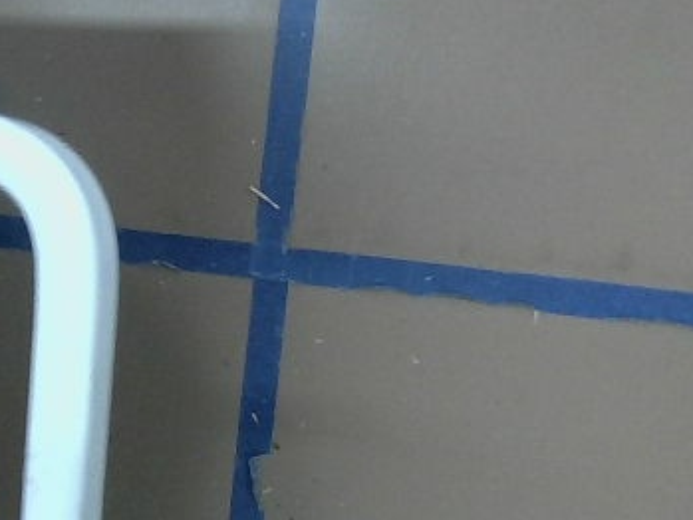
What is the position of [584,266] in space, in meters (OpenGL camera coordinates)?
(0.062, -0.002, -0.248)

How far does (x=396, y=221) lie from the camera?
250mm

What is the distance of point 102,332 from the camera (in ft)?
0.380

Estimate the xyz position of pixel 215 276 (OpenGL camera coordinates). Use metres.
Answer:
(-0.036, -0.005, -0.253)

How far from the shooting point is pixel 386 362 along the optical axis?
0.252 metres

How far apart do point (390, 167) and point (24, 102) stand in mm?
103

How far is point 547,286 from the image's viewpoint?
0.249m

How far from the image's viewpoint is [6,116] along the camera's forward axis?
0.831ft

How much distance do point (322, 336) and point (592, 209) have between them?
78 millimetres

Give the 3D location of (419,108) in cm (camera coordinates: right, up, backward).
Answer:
(1.9, 4.0, -24.8)

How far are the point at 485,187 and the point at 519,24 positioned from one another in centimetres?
4.2

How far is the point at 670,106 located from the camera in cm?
24.5

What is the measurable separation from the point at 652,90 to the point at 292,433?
130 millimetres

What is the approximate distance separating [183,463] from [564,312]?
11.2 cm

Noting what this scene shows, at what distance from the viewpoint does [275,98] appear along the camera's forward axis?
0.250m

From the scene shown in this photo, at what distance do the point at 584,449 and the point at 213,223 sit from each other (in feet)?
0.382

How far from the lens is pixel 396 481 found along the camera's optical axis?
253 mm

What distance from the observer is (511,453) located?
25.1cm
